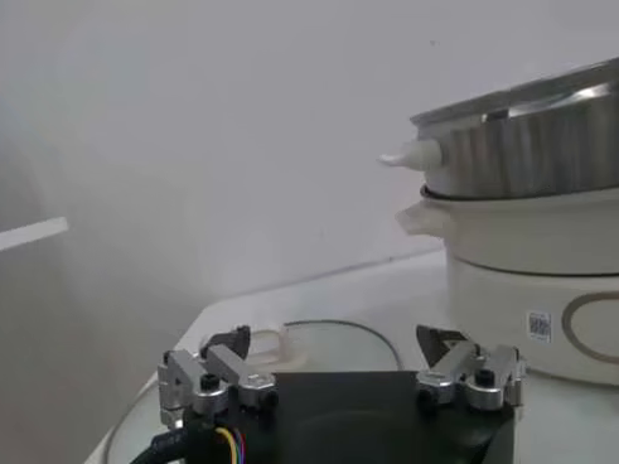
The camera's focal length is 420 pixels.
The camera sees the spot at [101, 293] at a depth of 754 mm.
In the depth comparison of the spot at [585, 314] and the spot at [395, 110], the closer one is the spot at [585, 314].
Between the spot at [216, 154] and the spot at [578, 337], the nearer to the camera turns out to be the spot at [578, 337].
